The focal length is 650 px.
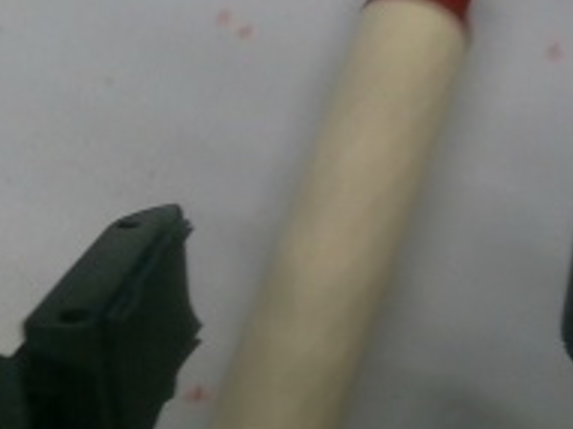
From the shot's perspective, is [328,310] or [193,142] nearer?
[328,310]

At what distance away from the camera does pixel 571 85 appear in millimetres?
145

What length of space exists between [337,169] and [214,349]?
1.64 inches

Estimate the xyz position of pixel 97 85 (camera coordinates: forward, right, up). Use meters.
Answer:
(0.146, -0.041, 0.028)

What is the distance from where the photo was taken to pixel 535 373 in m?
0.124

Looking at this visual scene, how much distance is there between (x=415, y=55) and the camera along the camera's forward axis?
12.7 centimetres

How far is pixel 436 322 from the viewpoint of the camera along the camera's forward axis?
0.417 feet

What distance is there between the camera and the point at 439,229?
0.439 feet

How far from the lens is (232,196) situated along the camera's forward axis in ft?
0.449

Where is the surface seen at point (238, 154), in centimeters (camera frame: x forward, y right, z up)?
(14.0, -1.0, 1.3)

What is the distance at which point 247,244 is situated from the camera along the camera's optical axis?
0.437 ft

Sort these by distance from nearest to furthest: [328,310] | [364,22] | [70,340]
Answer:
[70,340] → [328,310] → [364,22]

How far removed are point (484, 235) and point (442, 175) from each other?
0.016 metres

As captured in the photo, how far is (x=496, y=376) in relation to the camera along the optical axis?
0.405ft

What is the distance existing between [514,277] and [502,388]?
23 millimetres

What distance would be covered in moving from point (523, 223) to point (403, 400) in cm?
4.5

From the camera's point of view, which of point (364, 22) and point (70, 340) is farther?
point (364, 22)

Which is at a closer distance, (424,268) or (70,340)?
(70,340)

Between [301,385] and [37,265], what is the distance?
5.9 cm

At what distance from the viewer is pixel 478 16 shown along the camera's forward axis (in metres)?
0.152

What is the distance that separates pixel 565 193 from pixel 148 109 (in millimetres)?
92

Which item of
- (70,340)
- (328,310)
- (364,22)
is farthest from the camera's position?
(364,22)

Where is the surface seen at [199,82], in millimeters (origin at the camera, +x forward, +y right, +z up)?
(146, -19, 29)
